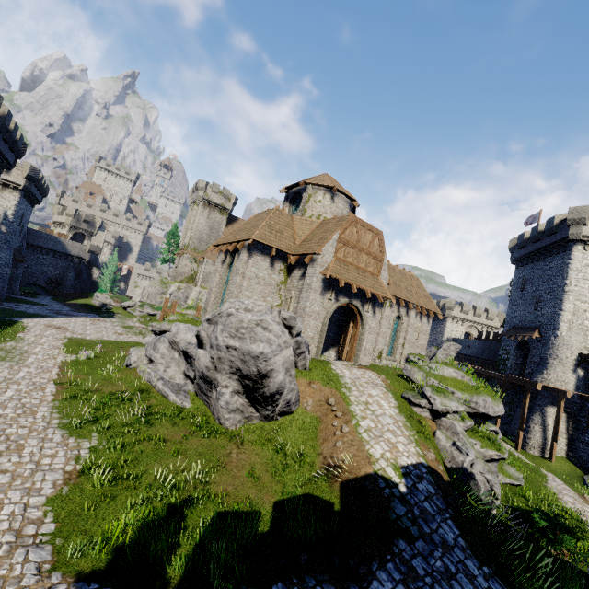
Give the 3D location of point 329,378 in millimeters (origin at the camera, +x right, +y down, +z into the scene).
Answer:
(1721, 4200, 14688)

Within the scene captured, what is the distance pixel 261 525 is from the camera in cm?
843

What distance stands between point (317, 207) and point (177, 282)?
4166cm

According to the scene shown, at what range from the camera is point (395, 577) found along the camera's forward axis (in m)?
6.96

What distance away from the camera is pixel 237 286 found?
1820cm

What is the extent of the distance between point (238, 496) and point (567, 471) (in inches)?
1095

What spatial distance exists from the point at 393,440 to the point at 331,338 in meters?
11.2

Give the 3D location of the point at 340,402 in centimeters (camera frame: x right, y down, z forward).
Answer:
(204, 485, 1322)

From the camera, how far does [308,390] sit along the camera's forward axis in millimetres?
14000

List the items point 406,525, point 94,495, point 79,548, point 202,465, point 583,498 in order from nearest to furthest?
1. point 79,548
2. point 94,495
3. point 406,525
4. point 202,465
5. point 583,498

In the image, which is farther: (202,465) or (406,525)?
(202,465)

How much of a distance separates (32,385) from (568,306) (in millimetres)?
40241

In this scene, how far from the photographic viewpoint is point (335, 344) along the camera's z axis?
22.4 metres

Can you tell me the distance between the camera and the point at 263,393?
40.3ft

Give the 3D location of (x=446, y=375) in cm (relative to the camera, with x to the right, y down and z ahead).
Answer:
(891, 471, 1722)

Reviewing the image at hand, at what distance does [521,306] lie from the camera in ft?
112

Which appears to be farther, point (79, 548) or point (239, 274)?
point (239, 274)

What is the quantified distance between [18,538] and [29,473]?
245 cm

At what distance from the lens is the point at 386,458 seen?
1048 cm

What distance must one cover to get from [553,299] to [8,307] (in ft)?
186

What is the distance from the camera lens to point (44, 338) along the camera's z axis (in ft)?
73.2

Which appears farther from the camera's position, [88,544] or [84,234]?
[84,234]

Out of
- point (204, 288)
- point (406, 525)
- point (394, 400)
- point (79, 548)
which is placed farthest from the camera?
point (204, 288)
